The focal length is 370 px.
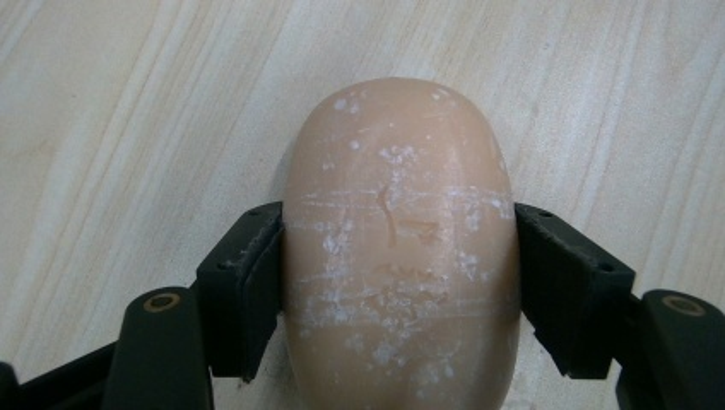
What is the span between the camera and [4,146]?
4.45 inches

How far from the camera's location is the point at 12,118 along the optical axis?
0.11 m

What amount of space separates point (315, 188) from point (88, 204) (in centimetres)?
7.9

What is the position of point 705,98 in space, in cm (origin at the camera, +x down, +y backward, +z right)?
(-3.4, -11.6, 10.7)

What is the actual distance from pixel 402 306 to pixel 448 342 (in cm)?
1.1

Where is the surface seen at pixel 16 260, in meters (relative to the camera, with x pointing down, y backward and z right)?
(0.016, -0.109, -0.102)

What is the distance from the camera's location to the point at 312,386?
0.243 ft

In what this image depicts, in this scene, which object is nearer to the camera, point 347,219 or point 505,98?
point 347,219

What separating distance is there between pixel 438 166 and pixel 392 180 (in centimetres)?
1.0

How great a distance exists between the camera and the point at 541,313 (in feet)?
0.26

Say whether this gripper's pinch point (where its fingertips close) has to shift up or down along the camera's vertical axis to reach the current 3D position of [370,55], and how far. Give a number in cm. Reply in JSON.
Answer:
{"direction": "up", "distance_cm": 5.5}

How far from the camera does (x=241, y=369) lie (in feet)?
0.23

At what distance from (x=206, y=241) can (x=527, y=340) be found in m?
0.10

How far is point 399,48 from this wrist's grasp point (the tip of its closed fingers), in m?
0.06

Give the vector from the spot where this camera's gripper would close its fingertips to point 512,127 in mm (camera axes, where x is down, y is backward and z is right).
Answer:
(-32, -1, 36)

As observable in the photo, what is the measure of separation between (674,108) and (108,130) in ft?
0.58

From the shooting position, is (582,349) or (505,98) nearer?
(582,349)

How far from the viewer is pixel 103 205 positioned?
11.1 centimetres

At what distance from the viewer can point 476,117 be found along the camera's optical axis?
87mm

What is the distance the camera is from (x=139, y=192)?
0.366 feet

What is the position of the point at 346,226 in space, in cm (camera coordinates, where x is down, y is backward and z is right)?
(0.4, -7.5, -0.3)

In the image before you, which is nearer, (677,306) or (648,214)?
(677,306)

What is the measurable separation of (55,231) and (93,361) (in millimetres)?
70

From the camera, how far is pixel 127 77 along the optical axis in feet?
0.38

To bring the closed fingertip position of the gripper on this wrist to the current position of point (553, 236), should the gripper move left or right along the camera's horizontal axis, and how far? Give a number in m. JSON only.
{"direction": "right", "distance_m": 0.030}
